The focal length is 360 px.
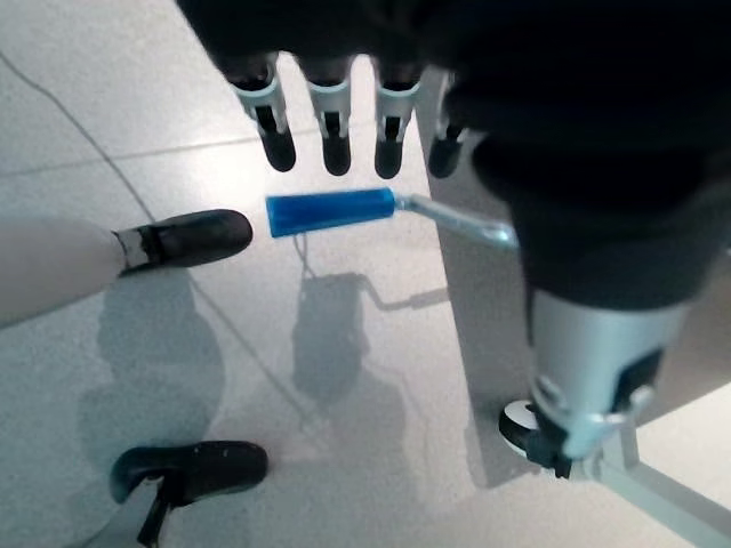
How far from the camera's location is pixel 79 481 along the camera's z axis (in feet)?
1.550

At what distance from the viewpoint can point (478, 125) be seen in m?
0.087

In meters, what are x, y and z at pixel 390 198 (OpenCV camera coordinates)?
(0.013, -0.067, 0.248)

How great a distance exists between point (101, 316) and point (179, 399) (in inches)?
5.90

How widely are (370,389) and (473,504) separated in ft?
0.962

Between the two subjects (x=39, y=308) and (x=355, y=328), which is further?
(x=355, y=328)

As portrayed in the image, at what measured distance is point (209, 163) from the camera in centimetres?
50.7

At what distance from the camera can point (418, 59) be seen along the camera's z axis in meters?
0.075

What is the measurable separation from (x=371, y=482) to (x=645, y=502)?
0.369 m

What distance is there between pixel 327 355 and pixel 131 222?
12.83 inches

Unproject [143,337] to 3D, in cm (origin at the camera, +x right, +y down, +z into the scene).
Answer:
(-31.0, 6.0, 49.0)

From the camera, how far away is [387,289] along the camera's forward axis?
0.577 m

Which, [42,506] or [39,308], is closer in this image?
[39,308]

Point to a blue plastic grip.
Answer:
[330, 211]

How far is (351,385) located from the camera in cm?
56.6

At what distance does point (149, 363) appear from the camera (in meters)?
0.492

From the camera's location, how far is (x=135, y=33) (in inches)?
18.75
